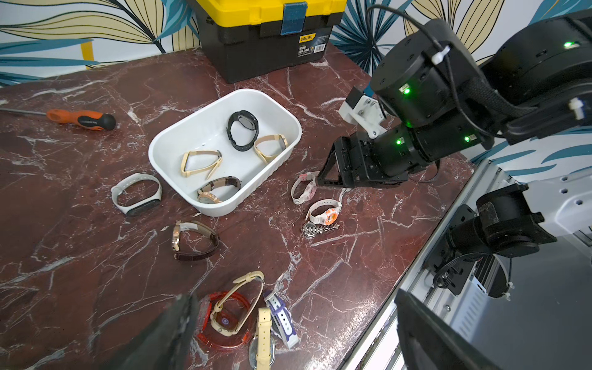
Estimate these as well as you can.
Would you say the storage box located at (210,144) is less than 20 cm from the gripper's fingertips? No.
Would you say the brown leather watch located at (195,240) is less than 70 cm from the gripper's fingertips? Yes.
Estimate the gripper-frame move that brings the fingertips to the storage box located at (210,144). Left by 17.0 cm; down by 3.2 cm; forward by 34.2 cm.
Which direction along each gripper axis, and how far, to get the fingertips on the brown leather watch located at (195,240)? Left by 15.8 cm; down by 13.5 cm; forward by 19.2 cm.
